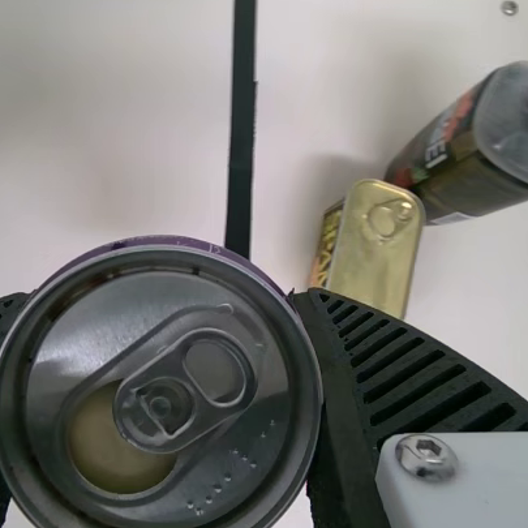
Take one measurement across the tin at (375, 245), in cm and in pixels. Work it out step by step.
Physical span ~ 6.2 cm
Opposite edges: (322, 233), (414, 255)
Span in the image = sqrt((414 - 322)**2 + (255 - 233)**2) = 95 px
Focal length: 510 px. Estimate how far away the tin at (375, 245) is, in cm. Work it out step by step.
Distance = focal length * physical span / span in the image = 510 * 6.2 / 95 = 33.3 cm
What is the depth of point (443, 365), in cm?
8.5
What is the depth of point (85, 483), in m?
0.083
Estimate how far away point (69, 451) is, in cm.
8.3
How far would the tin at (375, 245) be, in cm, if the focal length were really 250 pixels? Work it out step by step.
Distance = focal length * physical span / span in the image = 250 * 6.2 / 95 = 16.3 cm
